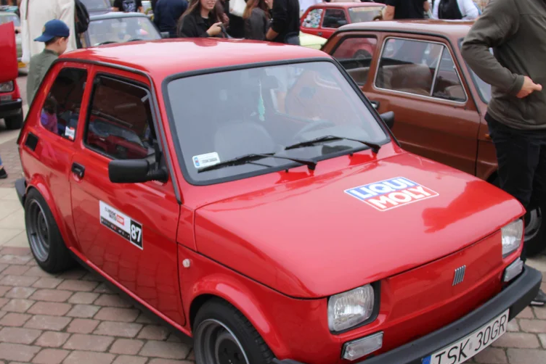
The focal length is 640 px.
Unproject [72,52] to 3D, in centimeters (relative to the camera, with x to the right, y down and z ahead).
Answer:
(-139, -90, 446)

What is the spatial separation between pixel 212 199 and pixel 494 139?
6.31 feet

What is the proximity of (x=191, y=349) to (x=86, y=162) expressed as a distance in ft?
4.21

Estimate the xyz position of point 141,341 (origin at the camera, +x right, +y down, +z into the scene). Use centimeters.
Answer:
(-79, 95, 383)

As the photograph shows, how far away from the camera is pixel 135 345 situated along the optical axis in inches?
149

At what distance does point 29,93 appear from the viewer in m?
5.72

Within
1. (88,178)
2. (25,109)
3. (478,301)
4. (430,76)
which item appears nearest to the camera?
(478,301)

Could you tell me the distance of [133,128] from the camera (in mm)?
3586

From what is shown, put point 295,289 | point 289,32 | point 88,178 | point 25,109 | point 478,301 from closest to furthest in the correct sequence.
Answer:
1. point 295,289
2. point 478,301
3. point 88,178
4. point 289,32
5. point 25,109

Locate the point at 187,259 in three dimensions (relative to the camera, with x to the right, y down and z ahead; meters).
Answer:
(-0.41, 0.37, 3.05)

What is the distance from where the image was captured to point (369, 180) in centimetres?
331

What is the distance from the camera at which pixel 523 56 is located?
12.2ft

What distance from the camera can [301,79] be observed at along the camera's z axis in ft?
12.6

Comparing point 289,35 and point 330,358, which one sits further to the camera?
point 289,35

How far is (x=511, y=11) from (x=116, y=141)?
2.36 meters

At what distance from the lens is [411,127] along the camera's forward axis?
545cm

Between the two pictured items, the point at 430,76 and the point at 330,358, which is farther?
the point at 430,76

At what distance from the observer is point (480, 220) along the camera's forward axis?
9.87ft

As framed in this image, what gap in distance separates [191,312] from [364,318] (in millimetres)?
945

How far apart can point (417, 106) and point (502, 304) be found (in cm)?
262

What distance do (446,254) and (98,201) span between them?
80.1 inches

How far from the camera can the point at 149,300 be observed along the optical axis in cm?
354

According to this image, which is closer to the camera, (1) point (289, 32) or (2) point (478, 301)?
(2) point (478, 301)
